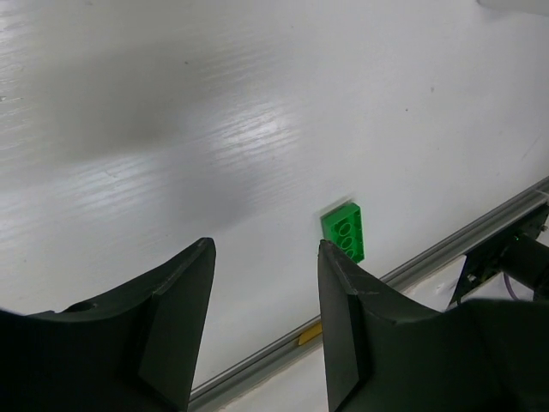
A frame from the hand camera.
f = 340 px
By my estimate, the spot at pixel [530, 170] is 43.1 centimeters from the camera.
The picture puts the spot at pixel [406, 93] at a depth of 25.0 centimeters.
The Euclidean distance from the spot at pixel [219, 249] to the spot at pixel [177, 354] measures 13.4 centimeters.
